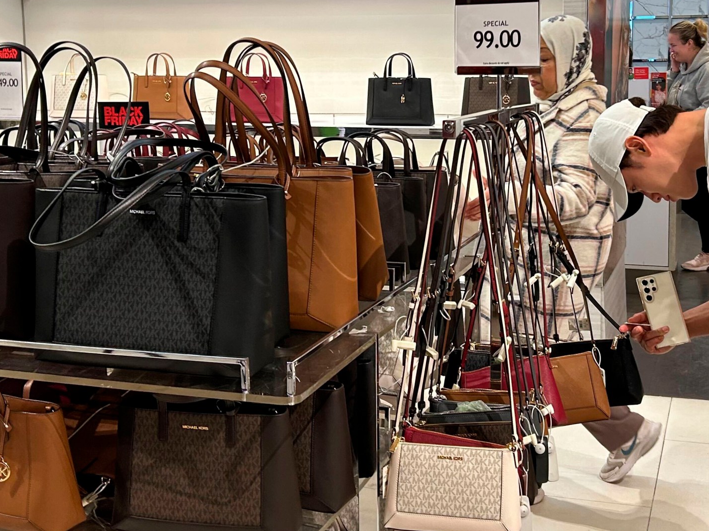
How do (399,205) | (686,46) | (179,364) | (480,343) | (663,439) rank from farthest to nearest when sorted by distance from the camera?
1. (686,46)
2. (663,439)
3. (480,343)
4. (399,205)
5. (179,364)

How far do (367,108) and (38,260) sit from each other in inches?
114

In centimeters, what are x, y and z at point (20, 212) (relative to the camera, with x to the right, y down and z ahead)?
(-57, -9, 168)

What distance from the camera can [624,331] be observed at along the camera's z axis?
2.42 meters

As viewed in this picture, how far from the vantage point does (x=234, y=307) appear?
4.78 feet

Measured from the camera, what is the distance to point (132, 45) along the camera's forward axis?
203 inches

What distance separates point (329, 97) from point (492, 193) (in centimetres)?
306

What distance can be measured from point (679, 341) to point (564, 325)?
114 cm

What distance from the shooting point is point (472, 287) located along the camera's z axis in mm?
2217

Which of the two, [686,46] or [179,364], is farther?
[686,46]

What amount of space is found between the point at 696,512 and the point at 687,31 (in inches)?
185

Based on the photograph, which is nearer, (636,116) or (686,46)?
(636,116)

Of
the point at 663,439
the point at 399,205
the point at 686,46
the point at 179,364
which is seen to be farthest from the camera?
the point at 686,46

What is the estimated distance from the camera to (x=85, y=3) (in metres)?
5.18

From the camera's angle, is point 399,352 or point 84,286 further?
point 399,352

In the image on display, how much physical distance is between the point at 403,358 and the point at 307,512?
1.05 feet

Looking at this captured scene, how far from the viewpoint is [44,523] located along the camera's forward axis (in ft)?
5.42

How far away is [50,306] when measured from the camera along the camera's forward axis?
1596mm

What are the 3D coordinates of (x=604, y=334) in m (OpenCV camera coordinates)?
(1.13, 0.31, 4.33)

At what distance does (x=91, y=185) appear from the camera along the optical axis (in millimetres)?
1571

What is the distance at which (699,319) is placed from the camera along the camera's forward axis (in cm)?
245

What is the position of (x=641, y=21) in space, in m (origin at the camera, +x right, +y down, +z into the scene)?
(3.99, -3.40, 13.22)

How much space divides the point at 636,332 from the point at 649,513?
122cm
